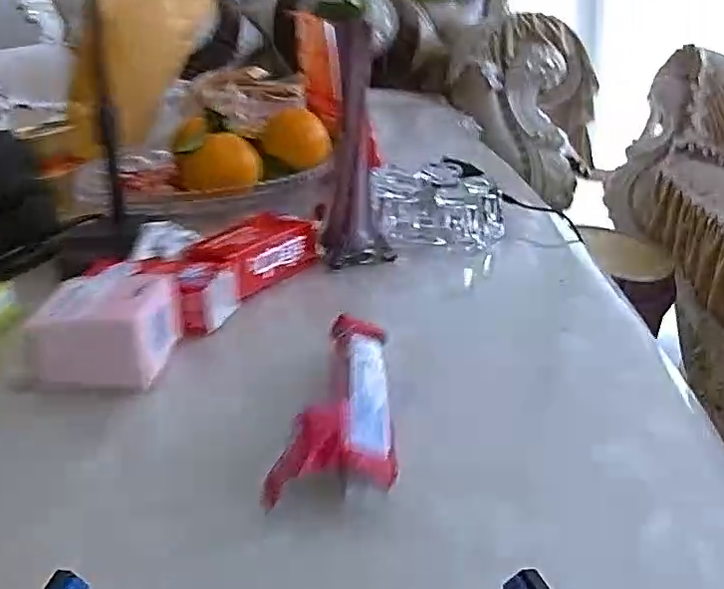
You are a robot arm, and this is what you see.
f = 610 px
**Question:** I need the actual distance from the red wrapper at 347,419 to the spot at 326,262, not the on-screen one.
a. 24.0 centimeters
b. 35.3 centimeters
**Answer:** a. 24.0 centimeters

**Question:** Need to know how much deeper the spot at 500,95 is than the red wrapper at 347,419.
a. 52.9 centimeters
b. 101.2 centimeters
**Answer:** b. 101.2 centimeters

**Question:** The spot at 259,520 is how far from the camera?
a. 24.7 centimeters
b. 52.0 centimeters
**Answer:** a. 24.7 centimeters

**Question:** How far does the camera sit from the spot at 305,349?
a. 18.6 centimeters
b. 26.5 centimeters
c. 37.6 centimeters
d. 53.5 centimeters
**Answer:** c. 37.6 centimeters

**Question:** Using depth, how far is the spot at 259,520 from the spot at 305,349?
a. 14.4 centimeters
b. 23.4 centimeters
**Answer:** a. 14.4 centimeters

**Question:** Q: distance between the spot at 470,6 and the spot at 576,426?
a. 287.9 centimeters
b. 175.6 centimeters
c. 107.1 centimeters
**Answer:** b. 175.6 centimeters

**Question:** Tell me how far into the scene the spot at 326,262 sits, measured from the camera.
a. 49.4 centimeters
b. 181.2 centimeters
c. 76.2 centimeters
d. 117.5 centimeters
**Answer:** a. 49.4 centimeters

